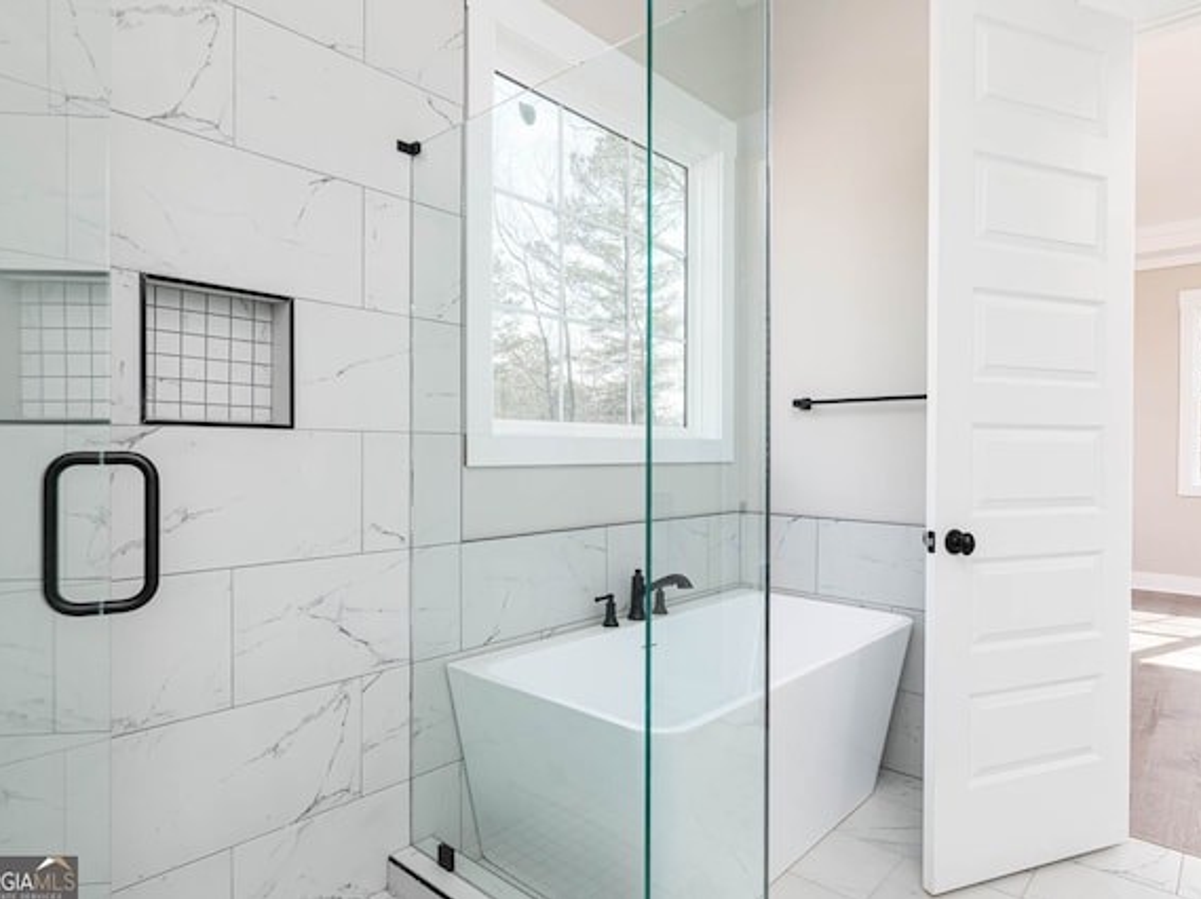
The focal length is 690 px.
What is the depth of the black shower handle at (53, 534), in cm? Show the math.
Edges: (100, 451), (100, 616)
Physical size ≈ 26.1 cm
Apparent size = 616 - 451 = 165 px
Distance = focal length × physical size / apparent size = 690 × 26.1 / 165 = 109.1 cm
